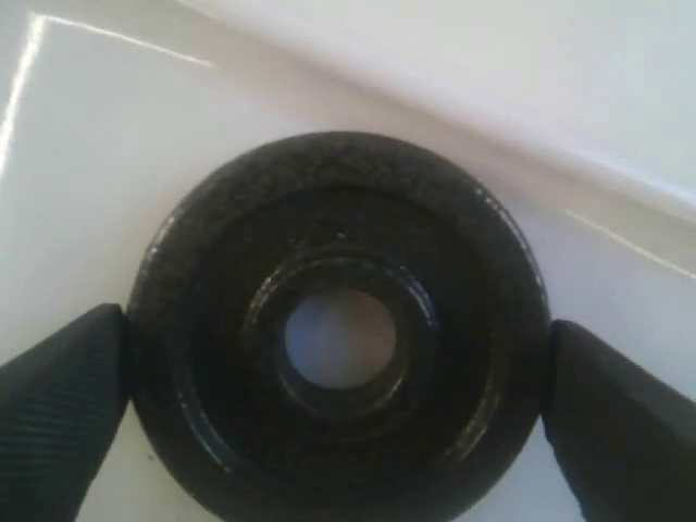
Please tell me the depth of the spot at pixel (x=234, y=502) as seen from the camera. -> 10.2 centimeters.
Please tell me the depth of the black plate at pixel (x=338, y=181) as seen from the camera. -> 10.0 centimeters.
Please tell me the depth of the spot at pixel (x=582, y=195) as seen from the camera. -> 11.6 centimeters.
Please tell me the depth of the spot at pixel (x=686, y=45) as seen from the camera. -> 11.6 centimeters.
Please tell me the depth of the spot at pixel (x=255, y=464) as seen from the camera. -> 10.3 centimeters.
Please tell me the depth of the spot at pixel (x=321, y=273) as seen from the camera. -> 10.3 centimeters.
